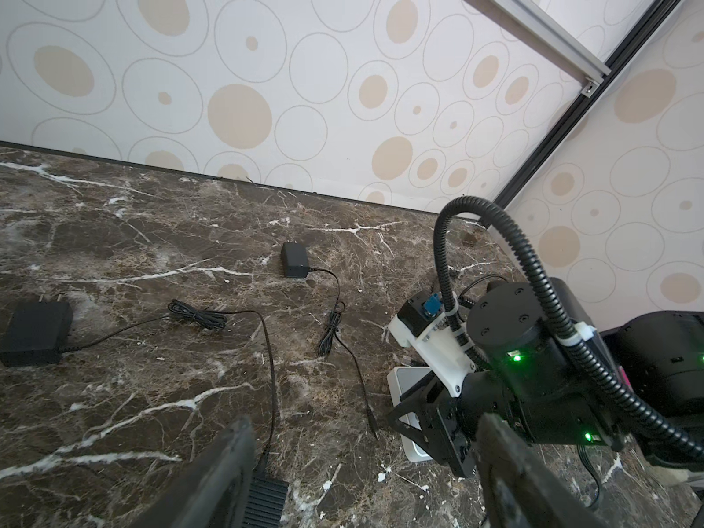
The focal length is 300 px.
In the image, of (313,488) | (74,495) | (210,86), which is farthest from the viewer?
(210,86)

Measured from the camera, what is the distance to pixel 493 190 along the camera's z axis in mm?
882

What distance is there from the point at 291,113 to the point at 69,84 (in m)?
0.308

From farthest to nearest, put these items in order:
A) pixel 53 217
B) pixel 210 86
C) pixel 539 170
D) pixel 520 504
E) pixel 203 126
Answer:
pixel 539 170
pixel 203 126
pixel 210 86
pixel 53 217
pixel 520 504

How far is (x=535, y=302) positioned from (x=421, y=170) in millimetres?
603

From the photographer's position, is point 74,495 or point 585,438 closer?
point 585,438

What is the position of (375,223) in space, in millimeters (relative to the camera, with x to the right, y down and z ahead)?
(53, -85, 660)

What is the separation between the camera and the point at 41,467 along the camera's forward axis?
9.53 inches

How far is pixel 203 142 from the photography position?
1.759 ft

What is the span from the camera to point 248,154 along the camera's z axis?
57.8 cm

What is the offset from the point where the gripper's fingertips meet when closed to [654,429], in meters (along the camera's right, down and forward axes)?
(0.174, 0.040, 0.070)

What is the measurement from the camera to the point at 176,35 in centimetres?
42.7

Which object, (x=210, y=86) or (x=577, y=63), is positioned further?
(x=577, y=63)

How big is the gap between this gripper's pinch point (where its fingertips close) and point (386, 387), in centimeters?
32.9

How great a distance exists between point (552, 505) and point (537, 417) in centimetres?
20.1

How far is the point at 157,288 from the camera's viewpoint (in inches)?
14.64

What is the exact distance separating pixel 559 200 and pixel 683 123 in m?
0.259

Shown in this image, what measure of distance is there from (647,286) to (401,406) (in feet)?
2.234

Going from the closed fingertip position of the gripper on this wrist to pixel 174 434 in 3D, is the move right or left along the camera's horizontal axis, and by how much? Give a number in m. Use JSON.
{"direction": "left", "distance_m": 0.170}

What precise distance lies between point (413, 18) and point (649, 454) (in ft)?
1.977

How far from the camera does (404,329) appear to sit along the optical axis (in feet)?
0.973

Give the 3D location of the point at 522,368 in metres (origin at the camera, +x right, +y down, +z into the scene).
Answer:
(0.113, 0.065, 0.191)

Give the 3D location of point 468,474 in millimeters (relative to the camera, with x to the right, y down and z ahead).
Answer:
(101, 170, 250)

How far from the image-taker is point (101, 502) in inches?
9.50

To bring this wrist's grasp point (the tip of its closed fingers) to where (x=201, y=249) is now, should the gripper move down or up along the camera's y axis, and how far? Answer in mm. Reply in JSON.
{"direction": "up", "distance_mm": 70}

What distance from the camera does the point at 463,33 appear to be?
0.537 m

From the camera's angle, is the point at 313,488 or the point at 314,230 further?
the point at 314,230
